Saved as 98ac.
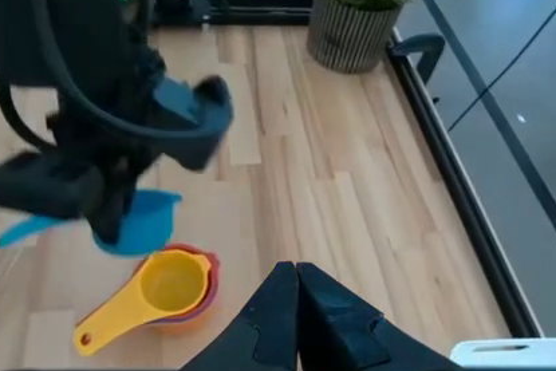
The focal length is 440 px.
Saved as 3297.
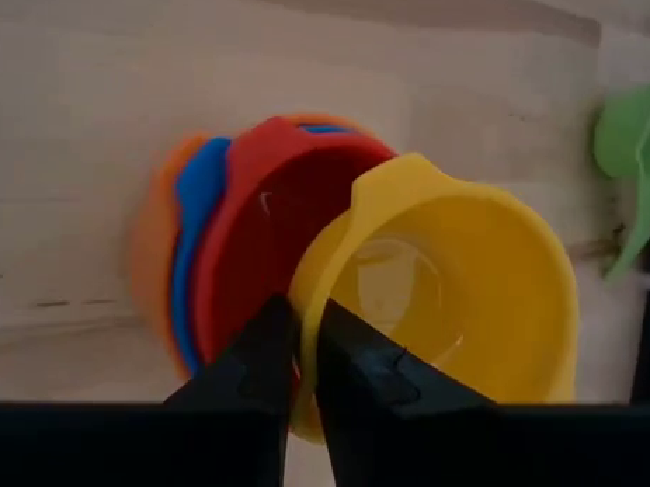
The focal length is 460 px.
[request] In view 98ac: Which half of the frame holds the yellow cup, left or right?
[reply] left
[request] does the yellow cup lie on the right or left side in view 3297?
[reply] right
